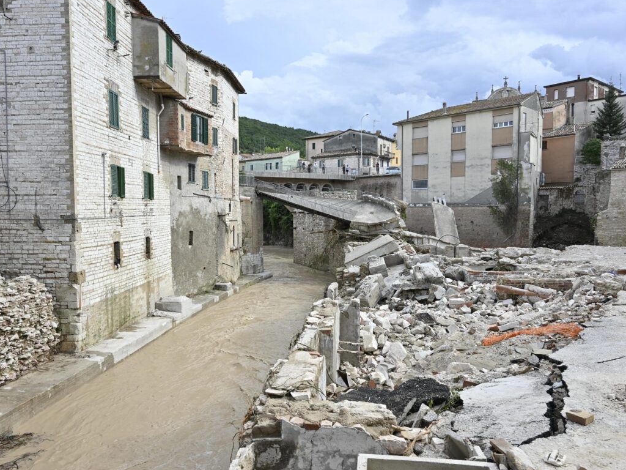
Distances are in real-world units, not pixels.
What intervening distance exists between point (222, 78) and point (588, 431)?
22.0 meters

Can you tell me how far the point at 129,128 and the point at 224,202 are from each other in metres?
8.80

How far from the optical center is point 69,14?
10518mm

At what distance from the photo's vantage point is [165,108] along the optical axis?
16.6 meters

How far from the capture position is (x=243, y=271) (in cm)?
2590

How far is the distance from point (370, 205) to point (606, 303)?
61.9ft

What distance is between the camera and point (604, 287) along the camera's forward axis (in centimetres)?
1105

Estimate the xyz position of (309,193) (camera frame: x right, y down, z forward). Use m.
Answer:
(-0.30, -2.86, 31.61)

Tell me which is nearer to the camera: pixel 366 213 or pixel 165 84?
pixel 165 84

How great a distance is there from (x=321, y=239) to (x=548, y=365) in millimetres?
23757

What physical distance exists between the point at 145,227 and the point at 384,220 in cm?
1298

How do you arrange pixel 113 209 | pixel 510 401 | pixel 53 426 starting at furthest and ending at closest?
1. pixel 113 209
2. pixel 53 426
3. pixel 510 401

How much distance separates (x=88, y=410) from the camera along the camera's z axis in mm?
9247

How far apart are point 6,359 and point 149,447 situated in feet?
12.5

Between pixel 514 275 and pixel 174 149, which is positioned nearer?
pixel 514 275

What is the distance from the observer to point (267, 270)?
97.3 feet

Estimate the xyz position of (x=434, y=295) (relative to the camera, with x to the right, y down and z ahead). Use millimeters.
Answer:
(3399, 1708, 12906)

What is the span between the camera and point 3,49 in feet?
34.6

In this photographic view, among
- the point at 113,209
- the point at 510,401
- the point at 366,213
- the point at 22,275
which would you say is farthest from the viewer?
the point at 366,213

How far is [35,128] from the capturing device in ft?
34.8

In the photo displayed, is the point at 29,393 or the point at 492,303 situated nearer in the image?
the point at 29,393

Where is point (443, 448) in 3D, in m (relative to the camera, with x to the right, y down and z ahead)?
(1.25, 2.05, 4.42)

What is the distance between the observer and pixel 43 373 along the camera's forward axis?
32.2 ft
